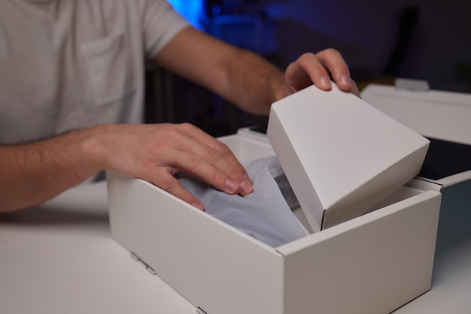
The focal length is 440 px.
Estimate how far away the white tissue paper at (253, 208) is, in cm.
44.9
